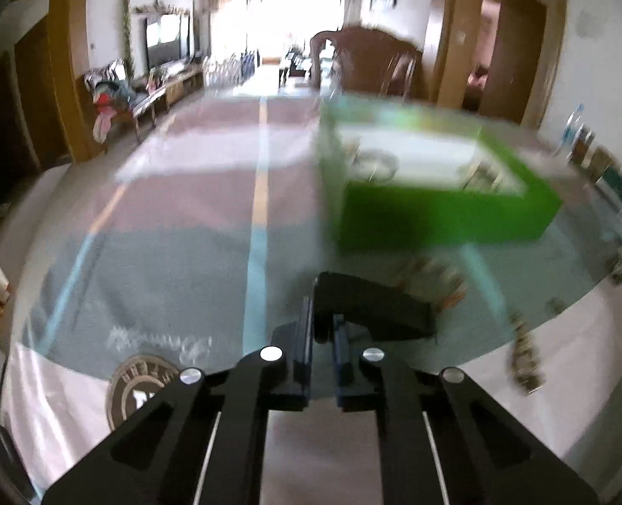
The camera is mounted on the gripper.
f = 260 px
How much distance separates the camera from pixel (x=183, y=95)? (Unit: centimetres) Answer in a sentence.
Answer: Along the camera's viewing axis, pixel (x=183, y=95) is 319.0 cm out.
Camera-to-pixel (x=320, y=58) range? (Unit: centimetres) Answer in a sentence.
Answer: Measured from the camera, pixel (x=320, y=58) is 79.2 cm away.
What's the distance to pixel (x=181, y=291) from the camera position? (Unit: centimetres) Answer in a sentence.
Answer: The camera sees pixel (x=181, y=291) at a depth of 19.1 cm.
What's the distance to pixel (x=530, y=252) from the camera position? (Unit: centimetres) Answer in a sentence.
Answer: From the viewpoint of this photo, pixel (x=530, y=252) is 23.5 cm away.
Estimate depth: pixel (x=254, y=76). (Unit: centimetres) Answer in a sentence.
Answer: The estimated depth of pixel (x=254, y=76) from the camera is 406.8 cm.
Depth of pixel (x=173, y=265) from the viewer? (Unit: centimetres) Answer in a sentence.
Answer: From the viewpoint of this photo, pixel (x=173, y=265) is 20.8 cm away.
